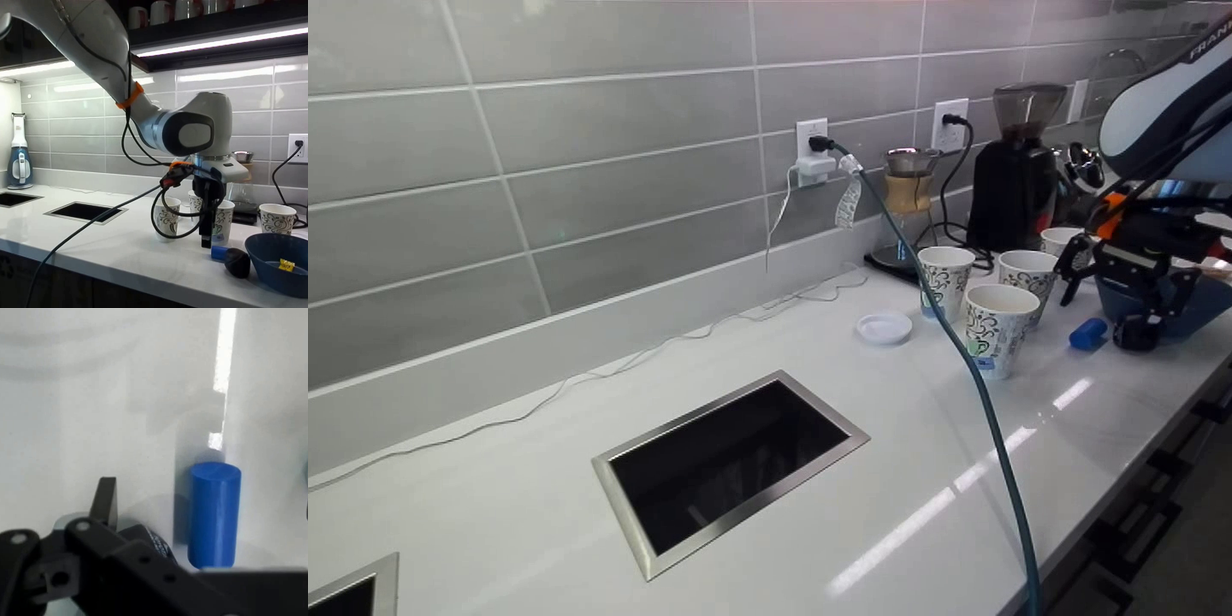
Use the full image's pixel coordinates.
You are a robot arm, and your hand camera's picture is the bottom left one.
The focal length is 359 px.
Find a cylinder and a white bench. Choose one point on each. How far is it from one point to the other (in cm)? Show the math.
Cylinder: pixel (213, 518), depth ~ 22.5 cm
White bench: pixel (68, 425), depth ~ 21.3 cm
Offset across the image ~ 10.6 cm
Depth offset = 22.5 - 21.3 = 1.2 cm
Total distance = sqrt(offset across the image**2 + depth offset**2) = sqrt(10.6**2 + 1.2**2) = 10.7 cm
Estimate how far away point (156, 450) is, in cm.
22.8
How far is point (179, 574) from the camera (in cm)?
8.5
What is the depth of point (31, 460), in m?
0.216
